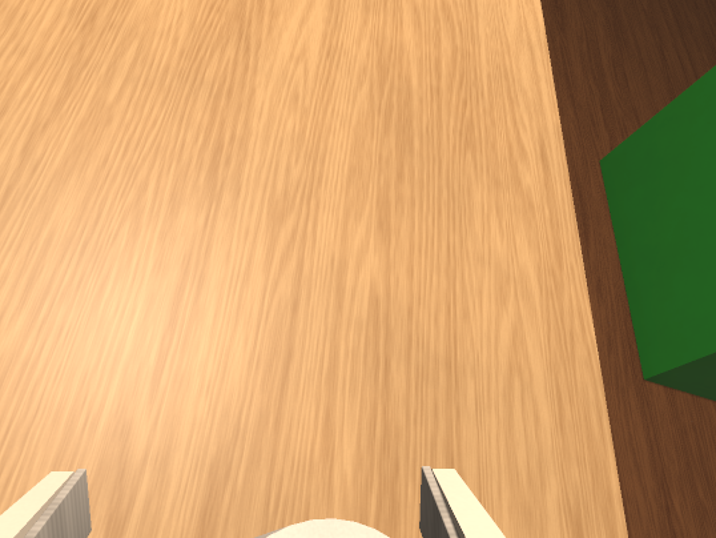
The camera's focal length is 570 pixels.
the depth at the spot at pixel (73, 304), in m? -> 0.187 meters.
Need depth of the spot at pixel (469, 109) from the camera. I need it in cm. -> 34.0 centimeters.
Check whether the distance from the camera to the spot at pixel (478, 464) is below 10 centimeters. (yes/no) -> No.
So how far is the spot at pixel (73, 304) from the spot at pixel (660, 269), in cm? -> 140.6 centimeters.
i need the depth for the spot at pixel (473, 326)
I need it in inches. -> 10.2 inches.
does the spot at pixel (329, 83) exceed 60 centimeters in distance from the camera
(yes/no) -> No.
